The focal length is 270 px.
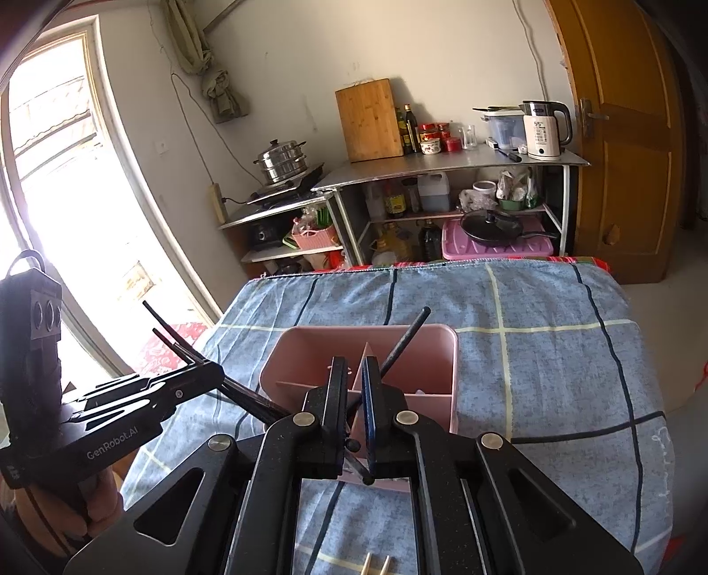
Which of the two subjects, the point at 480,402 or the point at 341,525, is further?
the point at 480,402

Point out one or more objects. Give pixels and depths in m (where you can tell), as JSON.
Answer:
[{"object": "pink divided basket", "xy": [354, 328], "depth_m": 0.219}, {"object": "dark chopstick", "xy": [359, 465]}, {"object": "cloth", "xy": [553, 376], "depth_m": 0.243}]

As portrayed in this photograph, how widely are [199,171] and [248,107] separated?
0.543 m

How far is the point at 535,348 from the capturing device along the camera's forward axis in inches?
11.11

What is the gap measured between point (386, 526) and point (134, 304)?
4184 mm

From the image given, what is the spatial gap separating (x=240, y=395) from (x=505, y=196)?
4.641 feet

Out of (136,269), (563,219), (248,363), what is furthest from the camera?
(136,269)

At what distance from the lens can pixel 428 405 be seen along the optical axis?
0.572 feet

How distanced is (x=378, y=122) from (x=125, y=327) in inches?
136.30

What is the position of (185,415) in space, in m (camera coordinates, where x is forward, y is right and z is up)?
(0.362, -0.279, -0.199)

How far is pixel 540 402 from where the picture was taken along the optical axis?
22.9 cm

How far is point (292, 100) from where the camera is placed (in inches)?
49.67

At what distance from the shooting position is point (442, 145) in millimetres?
1143

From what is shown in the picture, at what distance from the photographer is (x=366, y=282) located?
1.617ft

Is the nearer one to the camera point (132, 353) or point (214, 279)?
point (214, 279)

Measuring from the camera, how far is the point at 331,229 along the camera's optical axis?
126.1 centimetres

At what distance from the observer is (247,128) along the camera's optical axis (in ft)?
4.649

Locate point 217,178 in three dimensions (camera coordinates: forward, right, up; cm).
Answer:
(134.1, -78.2, 69.1)
